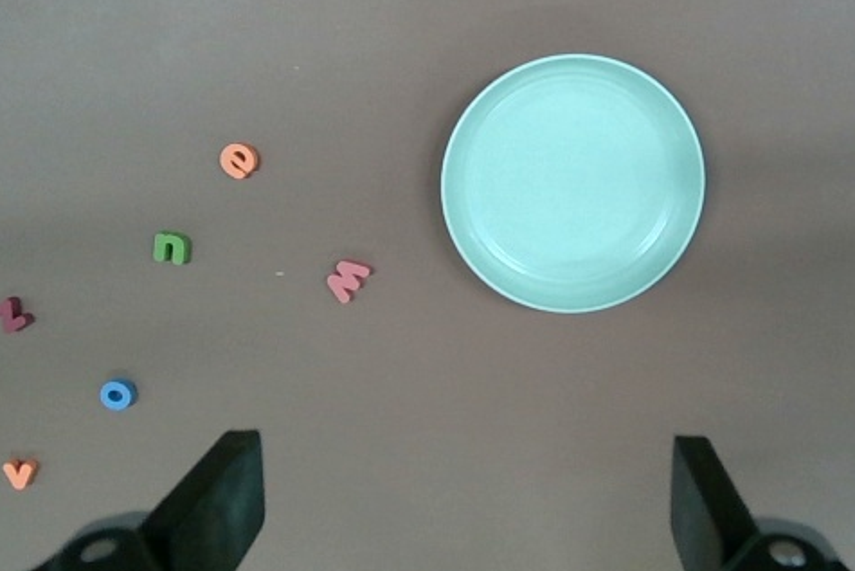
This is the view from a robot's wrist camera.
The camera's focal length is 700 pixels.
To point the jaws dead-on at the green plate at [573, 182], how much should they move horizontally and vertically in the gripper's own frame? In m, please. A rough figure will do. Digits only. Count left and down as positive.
-0.06, -0.03

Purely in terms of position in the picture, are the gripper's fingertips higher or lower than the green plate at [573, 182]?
lower

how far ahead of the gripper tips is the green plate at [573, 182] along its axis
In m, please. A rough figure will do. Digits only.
0.38

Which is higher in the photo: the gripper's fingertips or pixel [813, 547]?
the gripper's fingertips

